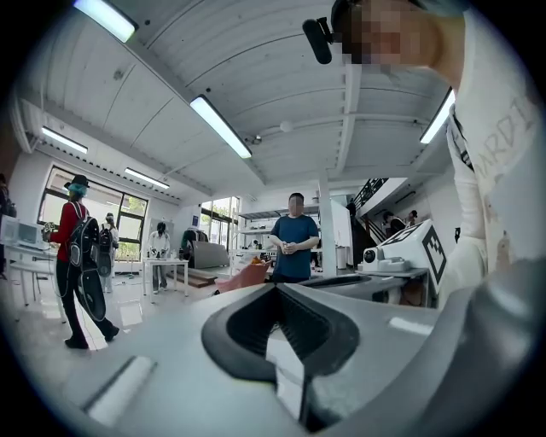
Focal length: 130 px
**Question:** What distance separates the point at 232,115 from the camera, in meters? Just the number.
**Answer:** 1.541

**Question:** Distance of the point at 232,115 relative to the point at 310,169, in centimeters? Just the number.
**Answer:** 210.2

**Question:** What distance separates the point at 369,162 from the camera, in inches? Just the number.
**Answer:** 98.5

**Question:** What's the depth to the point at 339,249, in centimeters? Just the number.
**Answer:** 402.3

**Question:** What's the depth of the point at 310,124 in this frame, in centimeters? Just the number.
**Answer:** 171.2

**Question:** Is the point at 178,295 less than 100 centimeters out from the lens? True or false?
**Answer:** false

